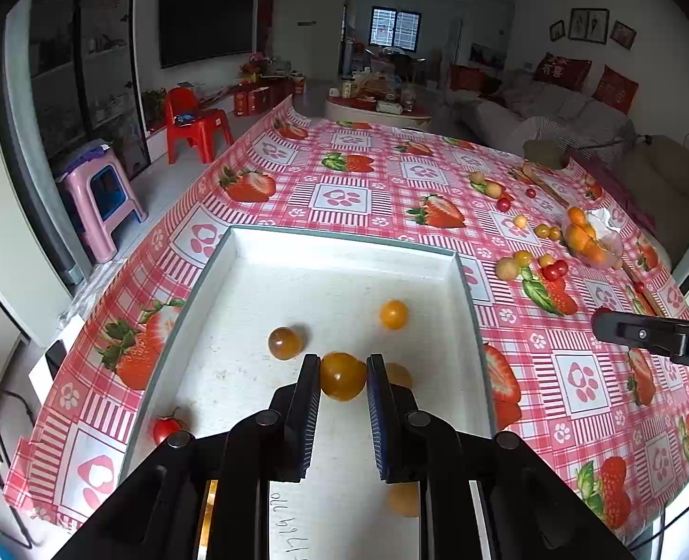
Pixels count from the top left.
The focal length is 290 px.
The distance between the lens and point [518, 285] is eleven inches.
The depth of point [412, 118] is sixty-three inches.
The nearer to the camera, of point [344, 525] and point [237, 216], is point [344, 525].
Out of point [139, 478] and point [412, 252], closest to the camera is point [139, 478].
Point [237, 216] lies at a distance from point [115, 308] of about seven inches.
